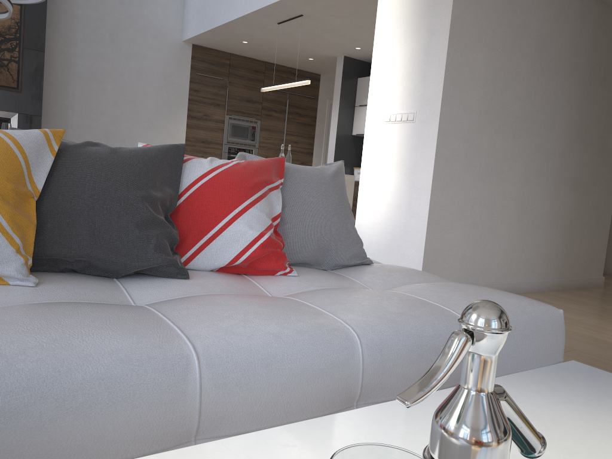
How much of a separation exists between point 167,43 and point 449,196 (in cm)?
510

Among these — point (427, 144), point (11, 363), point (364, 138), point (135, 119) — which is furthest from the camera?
point (135, 119)

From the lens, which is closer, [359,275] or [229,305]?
[229,305]

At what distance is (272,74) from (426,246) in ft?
17.7

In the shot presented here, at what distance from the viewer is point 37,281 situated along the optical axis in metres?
1.32

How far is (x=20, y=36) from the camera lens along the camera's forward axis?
5.95 metres

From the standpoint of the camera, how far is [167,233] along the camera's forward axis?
156 cm

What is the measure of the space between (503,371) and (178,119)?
262 inches

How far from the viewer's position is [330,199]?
80.1 inches

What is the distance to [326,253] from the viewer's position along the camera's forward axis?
2.01 m

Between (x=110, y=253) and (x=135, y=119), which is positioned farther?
(x=135, y=119)

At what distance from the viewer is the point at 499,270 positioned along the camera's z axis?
164 inches

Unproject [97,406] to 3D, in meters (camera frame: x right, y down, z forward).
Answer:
(-0.36, 0.30, 0.90)

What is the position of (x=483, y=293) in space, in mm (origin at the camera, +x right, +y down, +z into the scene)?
(594, 213, 1771)

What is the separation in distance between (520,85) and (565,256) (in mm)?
1634

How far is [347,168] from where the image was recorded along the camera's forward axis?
7572 mm

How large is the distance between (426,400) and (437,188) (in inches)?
118

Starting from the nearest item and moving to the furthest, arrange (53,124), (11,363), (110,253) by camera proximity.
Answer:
(11,363) → (110,253) → (53,124)

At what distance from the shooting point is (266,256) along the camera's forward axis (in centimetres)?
173

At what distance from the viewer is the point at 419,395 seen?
0.21 meters

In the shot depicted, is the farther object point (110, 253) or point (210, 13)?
point (210, 13)

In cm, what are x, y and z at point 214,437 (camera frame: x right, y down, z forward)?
(-18, 41, 105)

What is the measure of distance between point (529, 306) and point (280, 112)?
7.08 meters
